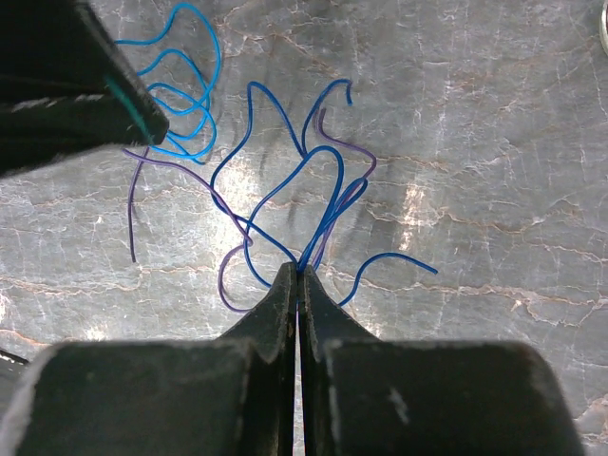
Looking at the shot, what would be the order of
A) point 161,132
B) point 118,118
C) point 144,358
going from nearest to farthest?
1. point 144,358
2. point 118,118
3. point 161,132

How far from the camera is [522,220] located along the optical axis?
19.1cm

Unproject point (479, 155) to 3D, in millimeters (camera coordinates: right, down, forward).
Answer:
(90, -37, 188)

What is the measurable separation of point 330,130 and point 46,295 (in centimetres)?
22.7

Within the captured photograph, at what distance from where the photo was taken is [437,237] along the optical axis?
0.200 meters

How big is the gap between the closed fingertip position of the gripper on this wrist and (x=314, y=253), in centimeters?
6.6

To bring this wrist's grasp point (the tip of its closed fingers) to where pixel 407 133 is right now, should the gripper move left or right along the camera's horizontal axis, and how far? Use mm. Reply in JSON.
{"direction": "right", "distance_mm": 57}

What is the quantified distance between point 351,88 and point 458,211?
8.6cm

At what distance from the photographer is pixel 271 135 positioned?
207 mm

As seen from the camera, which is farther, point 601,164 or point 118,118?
point 601,164

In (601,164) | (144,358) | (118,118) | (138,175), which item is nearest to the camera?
(144,358)

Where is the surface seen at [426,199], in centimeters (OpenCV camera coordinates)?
(6.6, -1.6, 19.8)

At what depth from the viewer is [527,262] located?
194 millimetres

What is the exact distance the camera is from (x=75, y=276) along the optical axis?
25.1 centimetres

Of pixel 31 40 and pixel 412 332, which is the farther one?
pixel 412 332

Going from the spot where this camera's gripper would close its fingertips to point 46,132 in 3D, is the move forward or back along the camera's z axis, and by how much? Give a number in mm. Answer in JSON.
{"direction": "back", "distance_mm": 31}

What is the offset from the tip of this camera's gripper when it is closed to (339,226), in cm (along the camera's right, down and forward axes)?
(2.3, -1.9, 6.0)

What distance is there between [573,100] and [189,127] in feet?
0.653

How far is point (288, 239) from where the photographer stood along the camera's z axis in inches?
8.53

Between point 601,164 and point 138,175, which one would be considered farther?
point 138,175

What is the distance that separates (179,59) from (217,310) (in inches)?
5.91

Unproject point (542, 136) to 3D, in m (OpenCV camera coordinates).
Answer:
(0.119, -0.045, 0.181)

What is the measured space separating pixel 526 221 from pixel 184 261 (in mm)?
196

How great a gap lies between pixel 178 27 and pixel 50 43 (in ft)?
0.391

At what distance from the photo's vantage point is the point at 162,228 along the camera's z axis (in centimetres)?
23.0

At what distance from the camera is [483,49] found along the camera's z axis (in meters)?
0.179

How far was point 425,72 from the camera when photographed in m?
0.186
